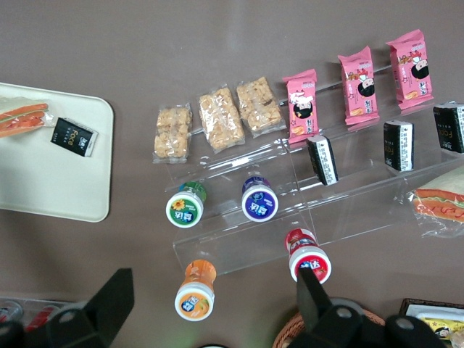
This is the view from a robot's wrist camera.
The segment joining the orange bottle seen at (196, 290) and the red bottle seen at (310, 261) has a length of 16.3 cm.
The orange bottle seen at (196, 290) measures 5.0 cm across.
In this image, the depth of the orange bottle seen at (196, 290) is roughly 38.7 cm.
The overall length of the orange bottle seen at (196, 290) works out to 9.4 cm.
The picture puts the red bottle seen at (310, 261) at a depth of 37.7 cm.
